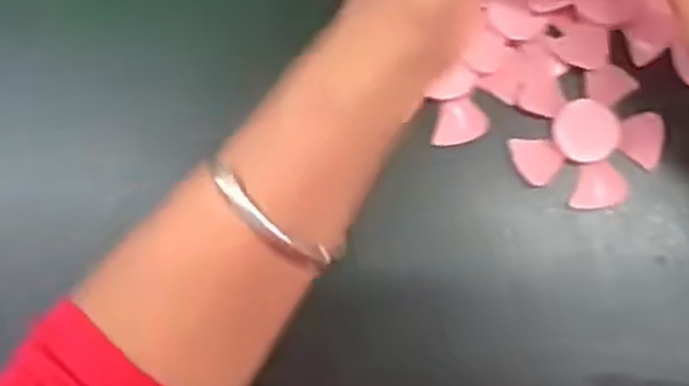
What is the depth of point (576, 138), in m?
0.44
